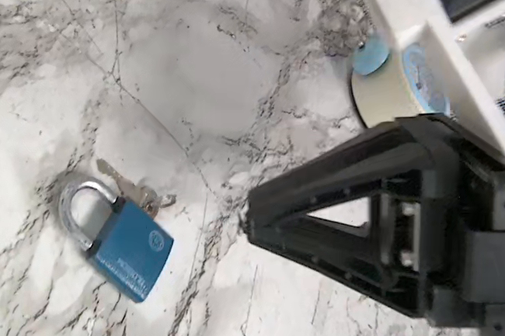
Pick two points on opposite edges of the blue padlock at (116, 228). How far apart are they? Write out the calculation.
Physical span ≈ 3.5 cm
Edges: (88, 257), (139, 206)
Span in pixels = √((139 − 88)² + (257 − 206)²) = 72 px
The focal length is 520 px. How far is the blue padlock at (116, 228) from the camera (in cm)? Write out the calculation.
Depth = focal length × physical span ÷ span in pixels = 520 × 3.5 ÷ 72 = 25.3 cm
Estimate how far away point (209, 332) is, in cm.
28.8
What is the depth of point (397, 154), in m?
0.218
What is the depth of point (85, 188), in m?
0.266
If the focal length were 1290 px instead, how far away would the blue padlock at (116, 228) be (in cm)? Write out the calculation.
Depth = focal length × physical span ÷ span in pixels = 1290 × 3.5 ÷ 72 = 62.7 cm
